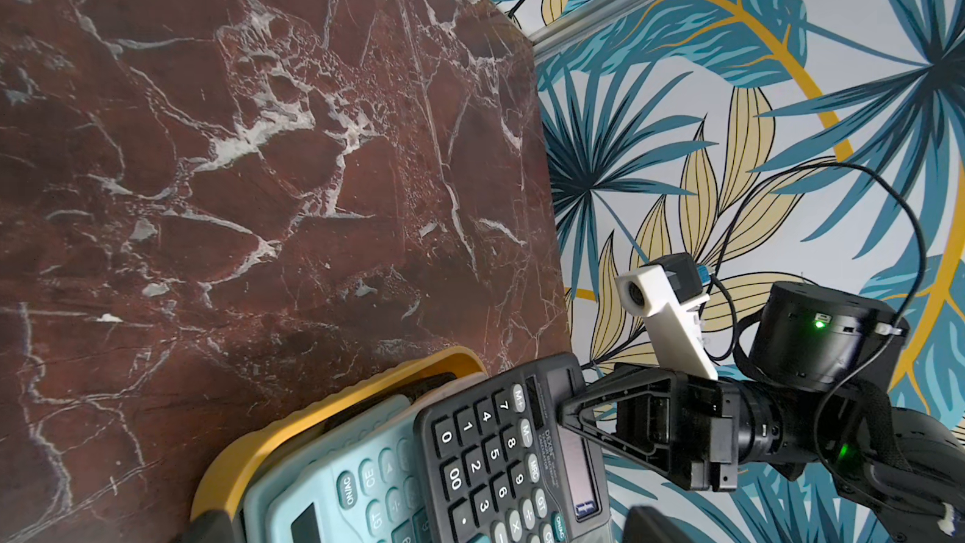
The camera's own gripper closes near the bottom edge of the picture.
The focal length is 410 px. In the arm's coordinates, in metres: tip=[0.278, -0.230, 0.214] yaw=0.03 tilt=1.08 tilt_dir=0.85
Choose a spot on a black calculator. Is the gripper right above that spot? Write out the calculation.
Black calculator: at (515, 481)
Going straight down, the gripper lands at: (128, 456)
Error right in the picture ≈ 0.163 m
Error up in the picture ≈ -0.020 m
Picture right, in the arm's axes = (cos(yaw), sin(yaw)) = (cos(0.03), sin(0.03)) = (1.000, 0.030)
Picture up, in the arm's axes = (-sin(yaw), cos(yaw)) = (-0.030, 1.000)
Move = error right · picture right + error up · picture up = 0.163 · (1.000, 0.030) + (-0.020) · (-0.030, 1.000) = (0.164, -0.015) m
Target = tip + move = (0.278, -0.230) + (0.164, -0.015) = (0.442, -0.245) m
Distance to move = √(0.164² + (-0.015)²) = 0.165 m
Lined up (within 0.02 m)? 0.165 ≥ 0.02, so no
